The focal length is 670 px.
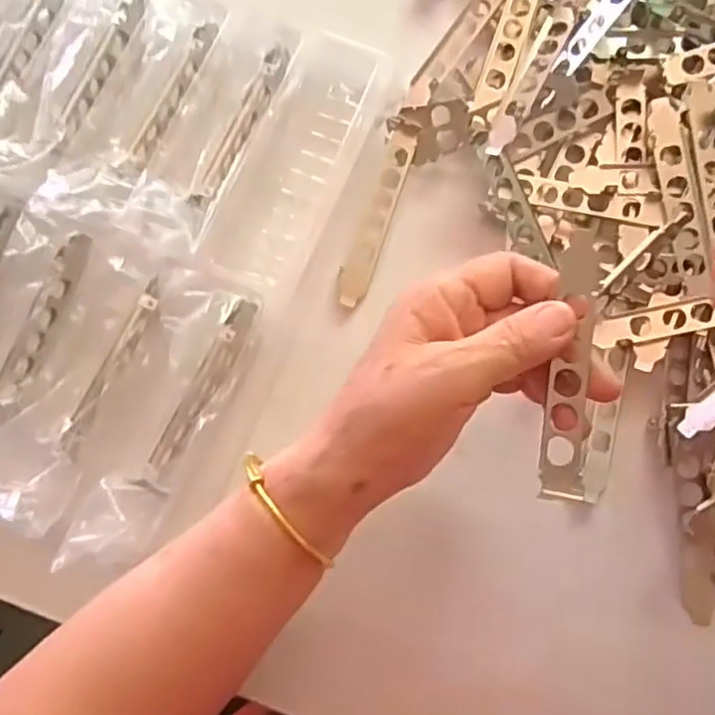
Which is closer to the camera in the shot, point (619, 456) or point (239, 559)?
point (239, 559)

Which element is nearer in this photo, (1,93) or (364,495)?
(364,495)

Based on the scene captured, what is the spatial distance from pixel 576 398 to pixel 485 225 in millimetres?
168

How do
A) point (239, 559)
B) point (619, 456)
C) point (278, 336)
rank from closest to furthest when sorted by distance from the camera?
point (239, 559), point (619, 456), point (278, 336)

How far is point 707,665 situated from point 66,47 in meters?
0.528

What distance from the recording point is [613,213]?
1.256 ft

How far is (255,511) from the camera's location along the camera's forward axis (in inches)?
12.13

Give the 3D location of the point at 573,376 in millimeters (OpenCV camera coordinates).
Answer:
(99, 8, 294)

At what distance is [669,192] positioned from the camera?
1.222 ft

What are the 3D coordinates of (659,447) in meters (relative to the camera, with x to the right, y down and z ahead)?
(0.177, 0.052, 0.371)

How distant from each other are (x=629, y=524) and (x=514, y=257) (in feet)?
0.592

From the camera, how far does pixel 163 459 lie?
0.401 m

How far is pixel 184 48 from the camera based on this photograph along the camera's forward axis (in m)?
0.440

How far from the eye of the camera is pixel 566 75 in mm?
397

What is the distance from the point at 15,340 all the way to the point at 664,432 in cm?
38.3

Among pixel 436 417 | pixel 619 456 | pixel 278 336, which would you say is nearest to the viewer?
pixel 436 417

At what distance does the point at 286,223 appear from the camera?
43.8cm

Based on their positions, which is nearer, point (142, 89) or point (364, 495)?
point (364, 495)

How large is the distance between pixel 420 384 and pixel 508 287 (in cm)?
6.8

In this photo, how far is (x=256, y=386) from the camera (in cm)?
41.4

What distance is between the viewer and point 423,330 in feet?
0.966

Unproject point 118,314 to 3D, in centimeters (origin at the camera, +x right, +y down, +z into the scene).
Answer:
(-13.5, -2.6, 40.6)
